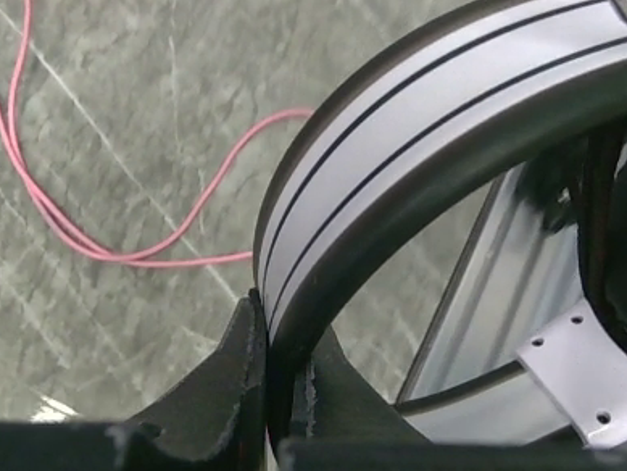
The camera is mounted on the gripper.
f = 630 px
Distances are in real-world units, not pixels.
Q: Report the point-to-point distance between point column 339, row 266 and point column 294, row 352.
A: ~0.021 m.
Q: How far does point column 255, row 336 sit from point column 463, row 178?
A: ~0.052 m.
Q: Between point column 294, row 352 and point column 463, row 178, which is further from where the shot was taken?
A: Point column 294, row 352.
Q: How far is point column 377, row 41 to point column 616, row 16?
A: ~0.427 m.
Q: From the camera's point of view, is point column 339, row 266 or point column 255, row 336 farther away?
A: Point column 255, row 336.
Q: Say the depth of point column 616, row 16.
A: ~0.095 m.
Q: Does point column 377, row 41 or point column 268, row 312 sit farther from the camera?
A: Point column 377, row 41.
